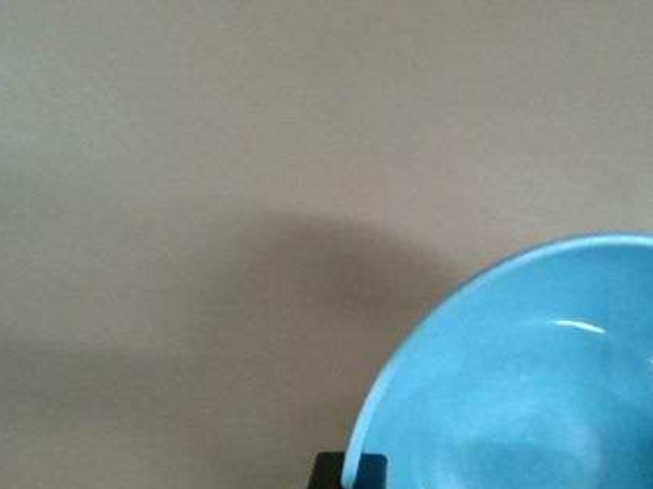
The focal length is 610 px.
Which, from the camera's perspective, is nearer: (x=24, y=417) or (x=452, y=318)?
(x=452, y=318)

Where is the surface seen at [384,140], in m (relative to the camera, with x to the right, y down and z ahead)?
(0.025, -0.043, 0.257)

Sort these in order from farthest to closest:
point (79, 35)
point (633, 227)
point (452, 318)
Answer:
point (633, 227)
point (79, 35)
point (452, 318)

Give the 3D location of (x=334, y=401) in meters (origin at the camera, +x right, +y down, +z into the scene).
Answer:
(0.004, 0.069, 0.265)

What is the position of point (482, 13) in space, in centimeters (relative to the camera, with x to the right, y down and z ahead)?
(6.6, -9.7, 25.6)

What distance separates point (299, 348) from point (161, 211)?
0.080 meters

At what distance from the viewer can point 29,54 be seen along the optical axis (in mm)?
246

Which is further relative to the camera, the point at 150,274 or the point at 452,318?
the point at 150,274

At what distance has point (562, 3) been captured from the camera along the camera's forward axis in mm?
258

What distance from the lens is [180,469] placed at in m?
0.263

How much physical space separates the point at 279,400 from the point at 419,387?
0.334ft

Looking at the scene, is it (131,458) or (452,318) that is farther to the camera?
(131,458)

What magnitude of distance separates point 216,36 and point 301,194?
2.73 inches

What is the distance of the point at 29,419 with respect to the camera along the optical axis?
0.842 ft

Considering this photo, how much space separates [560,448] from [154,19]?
215mm

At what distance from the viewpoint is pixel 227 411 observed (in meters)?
0.262

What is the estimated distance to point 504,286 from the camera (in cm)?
16.6

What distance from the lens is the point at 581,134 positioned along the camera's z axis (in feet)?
0.863

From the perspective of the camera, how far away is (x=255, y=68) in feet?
0.826

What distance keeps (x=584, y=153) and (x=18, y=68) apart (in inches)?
9.16

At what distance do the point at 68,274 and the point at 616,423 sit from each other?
0.691 feet

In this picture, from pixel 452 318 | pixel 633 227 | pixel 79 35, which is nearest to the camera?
pixel 452 318

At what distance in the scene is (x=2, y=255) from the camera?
251mm
